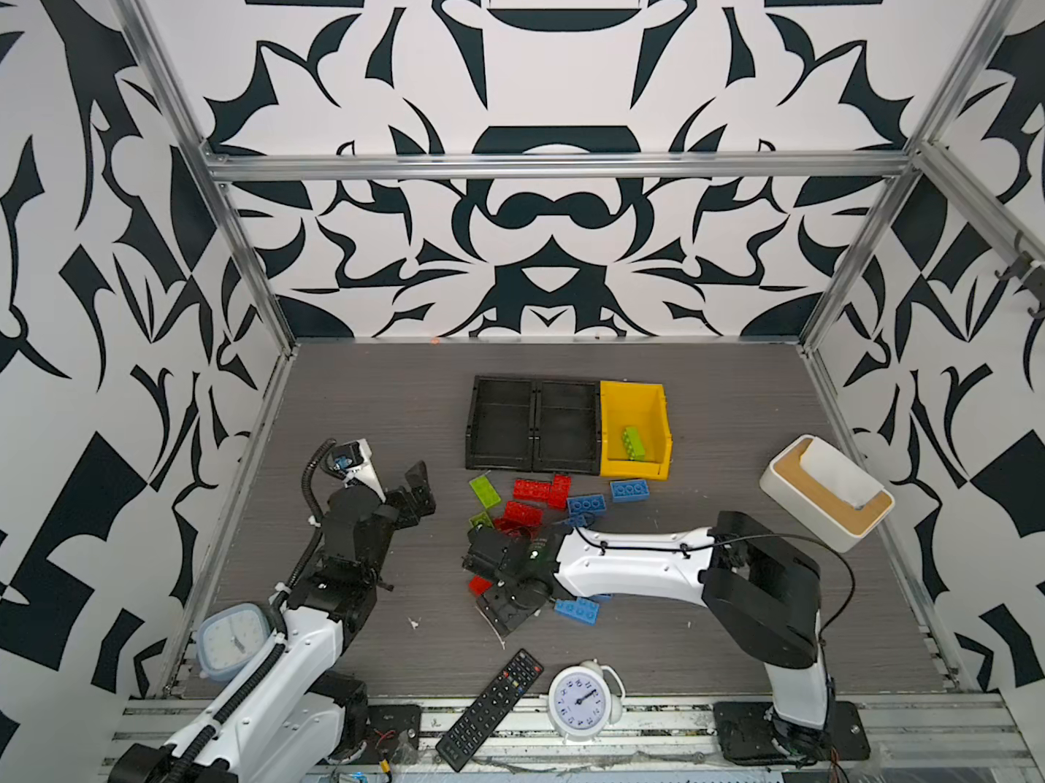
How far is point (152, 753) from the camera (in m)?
0.422
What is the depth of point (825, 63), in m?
0.843
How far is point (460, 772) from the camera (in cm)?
72.0
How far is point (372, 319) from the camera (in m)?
1.238
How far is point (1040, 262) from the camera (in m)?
0.699
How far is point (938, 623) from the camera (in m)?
0.904
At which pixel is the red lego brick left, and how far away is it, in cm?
(530, 490), 98.5 cm
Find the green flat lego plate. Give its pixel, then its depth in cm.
(481, 486), 99.6 cm
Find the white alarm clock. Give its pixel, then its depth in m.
(584, 700), 0.757 m
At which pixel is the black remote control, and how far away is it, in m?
(494, 706), 0.766 m
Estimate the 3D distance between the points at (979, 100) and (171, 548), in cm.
144.0
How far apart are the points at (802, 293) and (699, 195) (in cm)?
35.5
